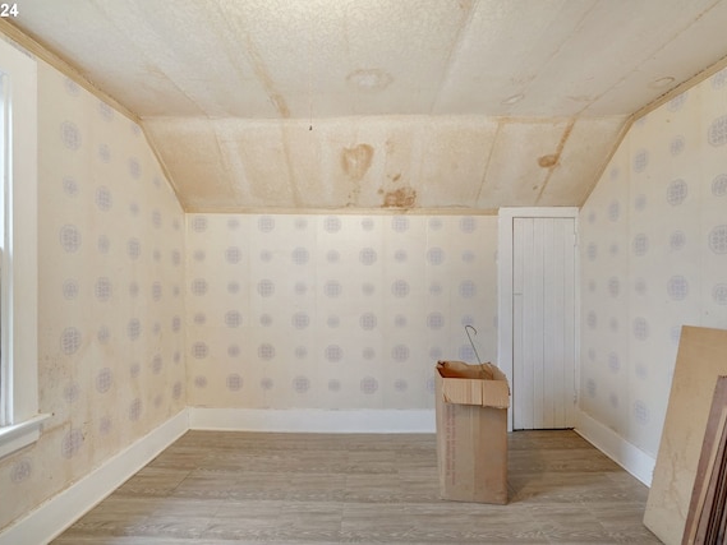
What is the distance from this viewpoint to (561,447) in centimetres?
230

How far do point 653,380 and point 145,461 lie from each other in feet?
9.93

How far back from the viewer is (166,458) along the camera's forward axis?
219 centimetres

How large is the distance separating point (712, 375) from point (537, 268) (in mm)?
1230

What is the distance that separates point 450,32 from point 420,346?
199 cm

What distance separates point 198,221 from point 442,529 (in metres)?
2.51

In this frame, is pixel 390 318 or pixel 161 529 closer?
pixel 161 529

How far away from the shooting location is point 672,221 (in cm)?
176

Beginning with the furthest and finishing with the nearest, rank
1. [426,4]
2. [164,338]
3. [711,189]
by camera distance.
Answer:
[164,338], [711,189], [426,4]

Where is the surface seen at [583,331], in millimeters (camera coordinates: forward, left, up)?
(2518, -1646, -441)

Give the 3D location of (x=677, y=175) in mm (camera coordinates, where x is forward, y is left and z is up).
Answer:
(1736, -1630, 502)

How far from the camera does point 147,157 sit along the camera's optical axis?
2223mm

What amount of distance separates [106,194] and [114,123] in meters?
0.42

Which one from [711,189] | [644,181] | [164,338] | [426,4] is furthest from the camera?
[164,338]

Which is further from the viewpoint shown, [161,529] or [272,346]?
[272,346]

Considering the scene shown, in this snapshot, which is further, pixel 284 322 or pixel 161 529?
pixel 284 322

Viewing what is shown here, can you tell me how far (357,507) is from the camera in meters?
1.71

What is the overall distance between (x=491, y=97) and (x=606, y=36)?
0.56 m

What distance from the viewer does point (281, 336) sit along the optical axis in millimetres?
2640

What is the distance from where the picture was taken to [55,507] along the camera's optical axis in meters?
1.54

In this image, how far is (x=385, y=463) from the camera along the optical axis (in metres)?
2.12

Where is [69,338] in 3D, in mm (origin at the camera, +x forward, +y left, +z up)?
(1648, 1398, -317)

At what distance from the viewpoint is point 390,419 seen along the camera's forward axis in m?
2.59
